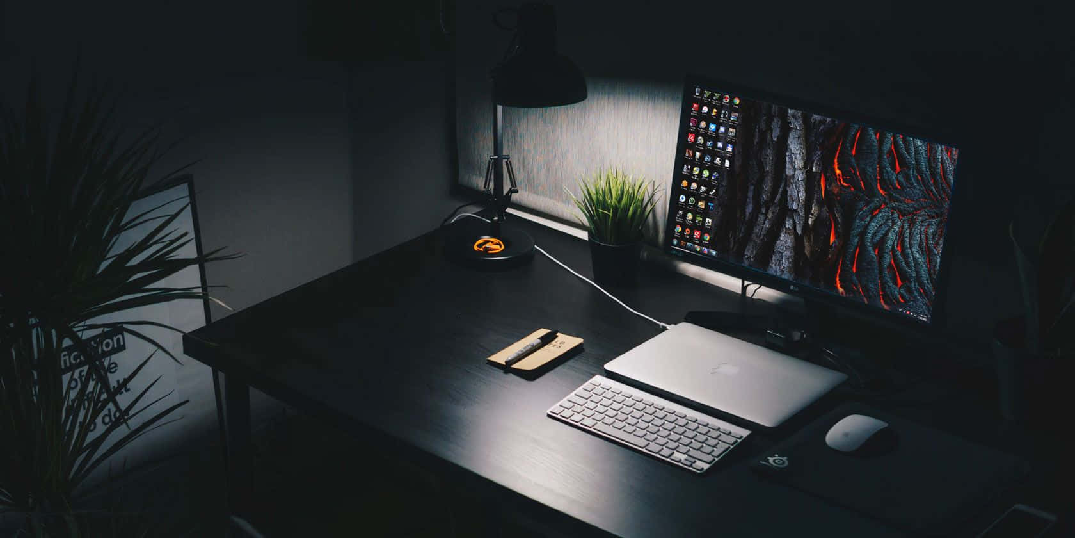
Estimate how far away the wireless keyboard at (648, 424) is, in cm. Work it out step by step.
Endpoints: (568, 394), (727, 454)
True size ≈ 27.4 cm
Size in the image = √((727 - 568)² + (454 - 394)²) = 170 px
Focal length ≈ 950 px
Depth = focal length · true size / size in the image = 950 · 27.4 / 170 = 153.1 cm
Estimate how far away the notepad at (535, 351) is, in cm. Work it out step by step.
Endpoints: (487, 361), (583, 340)
True size ≈ 18.2 cm
Size in the image = √((583 - 487)² + (361 - 340)²) = 98 px
Depth = focal length · true size / size in the image = 950 · 18.2 / 98 = 176.4 cm
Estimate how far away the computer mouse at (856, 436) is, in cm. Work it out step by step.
Endpoints: (825, 433), (897, 439)
True size ≈ 11.0 cm
Size in the image = √((897 - 825)² + (439 - 433)²) = 72 px
Depth = focal length · true size / size in the image = 950 · 11.0 / 72 = 145.1 cm
